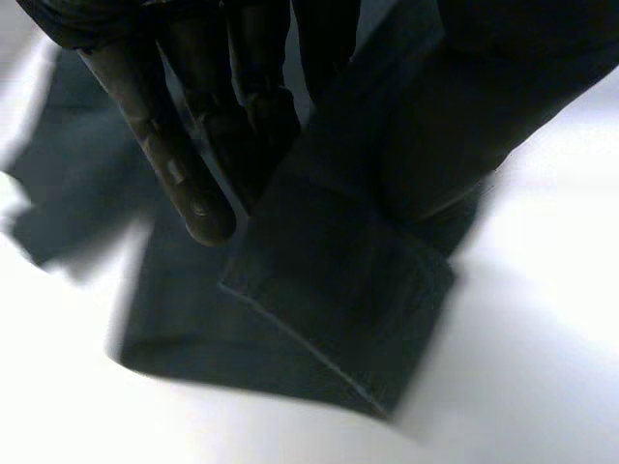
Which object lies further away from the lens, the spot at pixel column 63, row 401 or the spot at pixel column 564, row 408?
the spot at pixel column 63, row 401
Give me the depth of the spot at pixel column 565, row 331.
about 234 mm
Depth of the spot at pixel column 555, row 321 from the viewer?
about 237 mm
